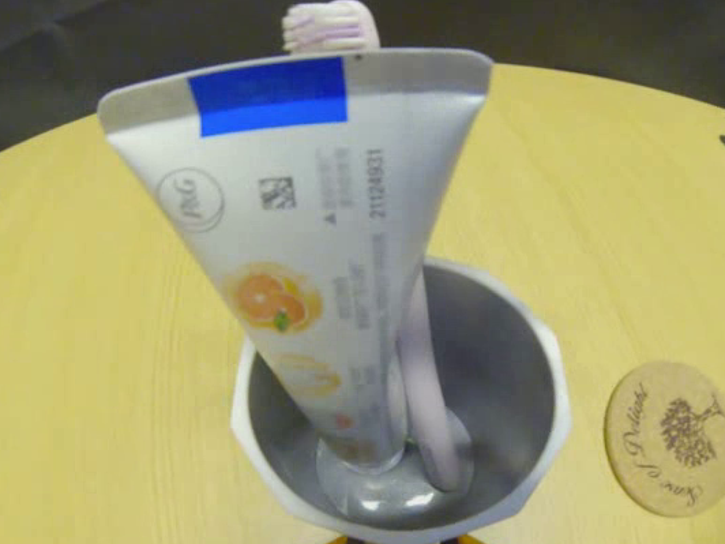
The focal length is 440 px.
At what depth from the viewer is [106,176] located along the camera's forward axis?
0.315 metres

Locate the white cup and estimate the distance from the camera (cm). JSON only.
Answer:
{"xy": [534, 408], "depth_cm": 9.9}

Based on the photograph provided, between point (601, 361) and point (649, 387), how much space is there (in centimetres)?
3.1

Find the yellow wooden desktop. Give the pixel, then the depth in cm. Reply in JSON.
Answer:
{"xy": [48, 379], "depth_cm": 19.5}

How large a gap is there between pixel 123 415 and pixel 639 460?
0.252m

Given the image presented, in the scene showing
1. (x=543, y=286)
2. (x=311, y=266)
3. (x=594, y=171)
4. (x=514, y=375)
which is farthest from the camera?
(x=594, y=171)

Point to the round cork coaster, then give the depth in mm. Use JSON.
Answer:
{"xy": [672, 438], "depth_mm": 160}

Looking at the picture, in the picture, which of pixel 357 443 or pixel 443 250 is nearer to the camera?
pixel 357 443

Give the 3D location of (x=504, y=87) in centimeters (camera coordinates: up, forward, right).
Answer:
(21.9, 39.1, 13.4)

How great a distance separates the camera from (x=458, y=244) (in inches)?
9.64

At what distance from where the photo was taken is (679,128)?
376 mm

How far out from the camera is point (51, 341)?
212 mm

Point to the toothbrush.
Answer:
(329, 26)

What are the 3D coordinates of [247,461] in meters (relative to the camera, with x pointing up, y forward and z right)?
(-0.089, 0.166, -0.052)

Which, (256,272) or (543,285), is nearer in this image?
(256,272)

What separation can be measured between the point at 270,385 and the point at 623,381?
17.3cm

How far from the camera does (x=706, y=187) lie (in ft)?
0.990

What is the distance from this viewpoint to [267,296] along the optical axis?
0.067m

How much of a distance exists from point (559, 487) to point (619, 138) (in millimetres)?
349

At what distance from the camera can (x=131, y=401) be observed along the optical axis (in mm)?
186

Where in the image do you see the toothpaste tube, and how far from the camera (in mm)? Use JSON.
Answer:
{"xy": [305, 216], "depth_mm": 56}

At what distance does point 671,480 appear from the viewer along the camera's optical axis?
0.146m
